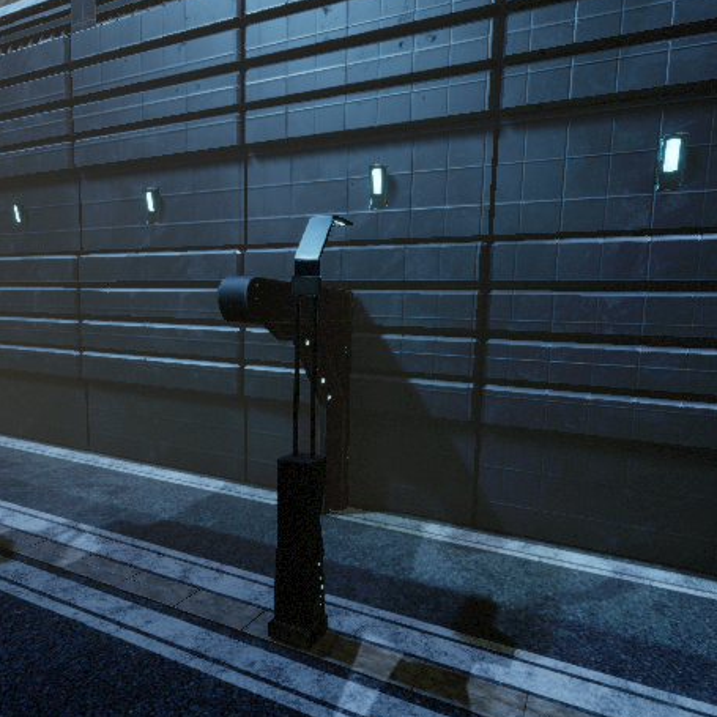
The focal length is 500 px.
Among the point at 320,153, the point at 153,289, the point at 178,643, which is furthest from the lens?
the point at 153,289

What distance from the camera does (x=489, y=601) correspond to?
7681 mm

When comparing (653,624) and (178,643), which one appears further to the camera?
(653,624)

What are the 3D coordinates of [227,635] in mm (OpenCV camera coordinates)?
(-1777, 3805, 6788)

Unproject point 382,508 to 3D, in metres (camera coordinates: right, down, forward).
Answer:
(0.57, 3.50, 11.56)

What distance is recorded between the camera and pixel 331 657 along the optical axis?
627cm

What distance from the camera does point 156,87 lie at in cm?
1368

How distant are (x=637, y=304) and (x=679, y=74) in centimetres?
376

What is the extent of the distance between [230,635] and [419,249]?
7682 millimetres

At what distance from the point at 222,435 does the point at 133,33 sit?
34.8 ft

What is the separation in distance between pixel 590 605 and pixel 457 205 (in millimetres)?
7634

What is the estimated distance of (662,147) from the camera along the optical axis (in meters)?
8.52

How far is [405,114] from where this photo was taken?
34.4ft

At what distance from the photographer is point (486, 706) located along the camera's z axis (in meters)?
5.46

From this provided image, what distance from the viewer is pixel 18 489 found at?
12.3 metres

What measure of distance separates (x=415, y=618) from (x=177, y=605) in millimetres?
3526

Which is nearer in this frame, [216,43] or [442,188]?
[442,188]

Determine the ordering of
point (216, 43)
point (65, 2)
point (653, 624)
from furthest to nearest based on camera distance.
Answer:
point (65, 2)
point (216, 43)
point (653, 624)

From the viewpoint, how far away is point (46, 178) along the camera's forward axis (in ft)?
52.0

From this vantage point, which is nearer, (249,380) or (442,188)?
(442,188)

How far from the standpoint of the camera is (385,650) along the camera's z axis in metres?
6.44

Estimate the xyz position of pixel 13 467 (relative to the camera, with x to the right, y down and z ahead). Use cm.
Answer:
(-943, 302, 1406)

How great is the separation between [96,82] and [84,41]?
3.94ft
